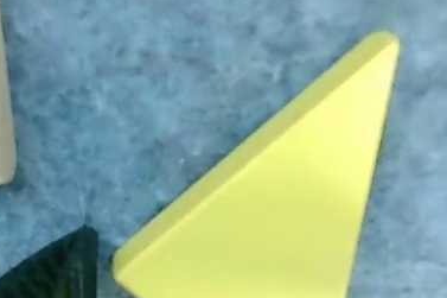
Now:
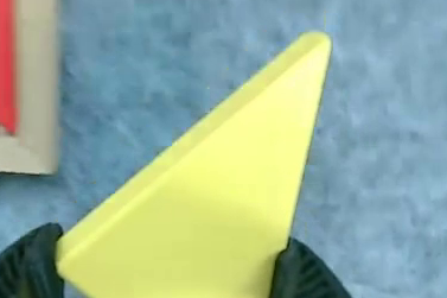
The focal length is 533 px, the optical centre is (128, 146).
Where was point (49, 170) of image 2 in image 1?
[3, 178]
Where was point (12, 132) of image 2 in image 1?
out of view
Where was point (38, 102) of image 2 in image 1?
out of view
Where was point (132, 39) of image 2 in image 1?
out of view
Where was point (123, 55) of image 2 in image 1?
out of view
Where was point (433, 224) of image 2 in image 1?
out of view
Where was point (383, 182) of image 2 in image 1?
out of view
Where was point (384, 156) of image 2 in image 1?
out of view
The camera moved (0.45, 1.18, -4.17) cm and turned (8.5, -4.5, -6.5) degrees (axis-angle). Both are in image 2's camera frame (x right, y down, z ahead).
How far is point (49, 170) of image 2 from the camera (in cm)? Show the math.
Same point in image 1: (3, 178)
Lens distortion: small
With the camera's turn undone = (3, 178) rotated by (-8.5, 4.5, 6.5) degrees = (37, 245)
Shift in y = 245 - 170 = 75 px
Pixels from centre = 245 - 146 = 99 px
Depth = (focal length * move down - pixels from centre * move ahead) / shift = (533 * 1.18 - 99 * (-4.17)) / 75 = (628.94 - (-412.83)) / 75 = 1041.77 / 75 = 13.9 cm
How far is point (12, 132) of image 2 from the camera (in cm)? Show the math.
Same point in image 1: out of view, so can't triangulate
Depth by eye: about 13.3 cm
